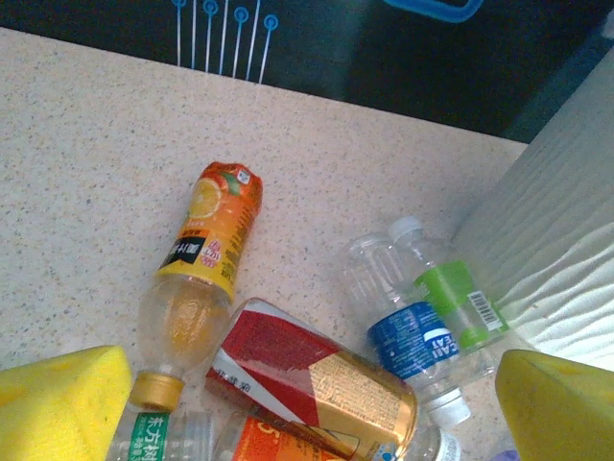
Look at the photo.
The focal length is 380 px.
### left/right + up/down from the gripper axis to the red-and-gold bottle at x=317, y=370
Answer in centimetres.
Right by 0.3 centimetres / down by 12.1 centimetres.

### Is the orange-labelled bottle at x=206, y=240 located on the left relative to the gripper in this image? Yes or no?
Yes.

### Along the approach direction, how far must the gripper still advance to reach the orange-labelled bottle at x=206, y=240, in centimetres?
18.3 centimetres.

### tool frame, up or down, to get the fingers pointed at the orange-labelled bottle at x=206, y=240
Down.

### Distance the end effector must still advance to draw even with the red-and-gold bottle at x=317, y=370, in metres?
0.110 metres.

